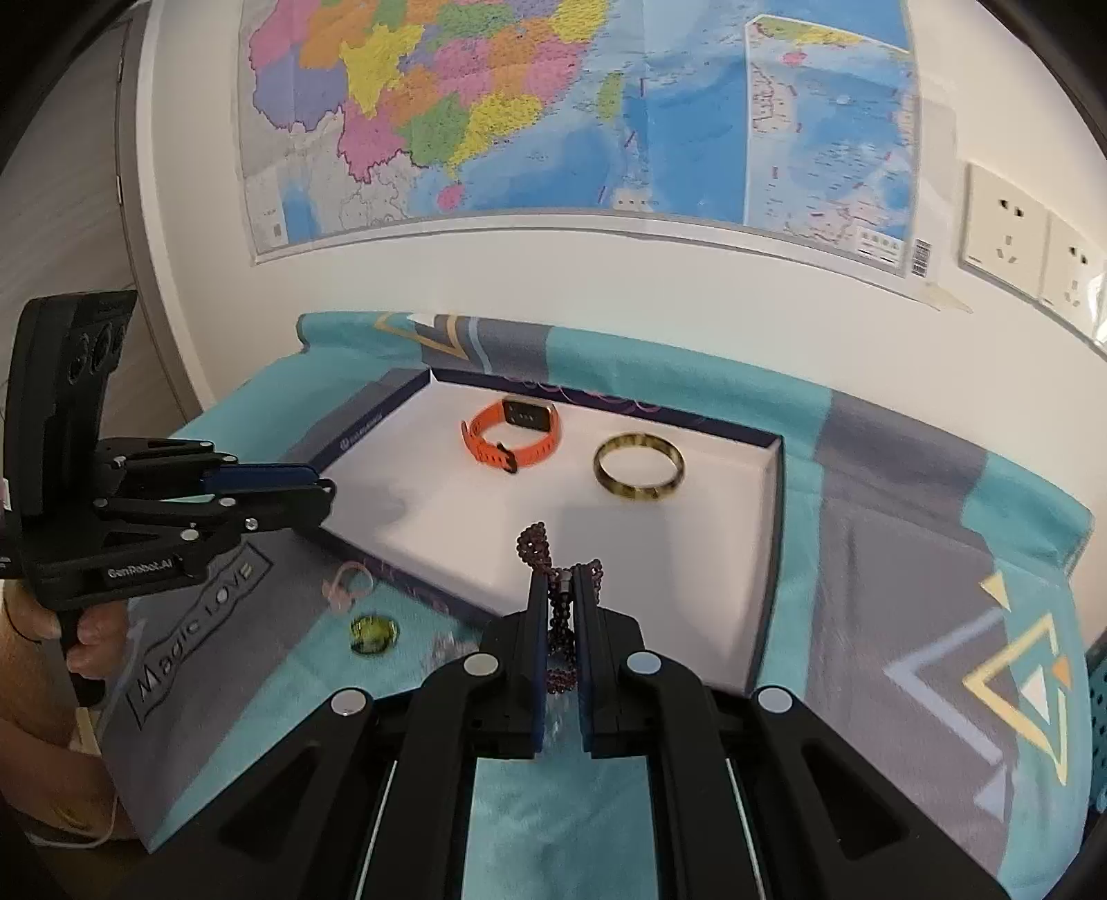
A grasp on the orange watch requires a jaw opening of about 6.7 cm.
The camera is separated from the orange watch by 31.7 cm.
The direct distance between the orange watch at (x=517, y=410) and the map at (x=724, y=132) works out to 27.3 cm.
